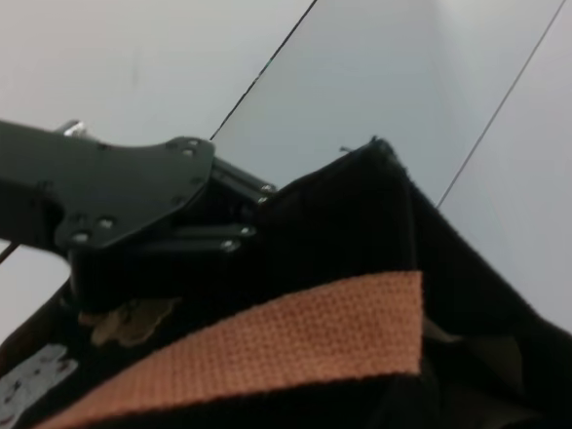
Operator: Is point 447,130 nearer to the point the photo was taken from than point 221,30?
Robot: Yep.
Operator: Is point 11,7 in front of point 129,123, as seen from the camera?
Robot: Yep.
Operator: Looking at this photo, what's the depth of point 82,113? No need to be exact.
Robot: 75 centimetres.
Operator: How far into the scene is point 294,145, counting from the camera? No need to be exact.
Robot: 78 centimetres.
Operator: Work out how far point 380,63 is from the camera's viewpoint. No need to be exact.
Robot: 77 centimetres.
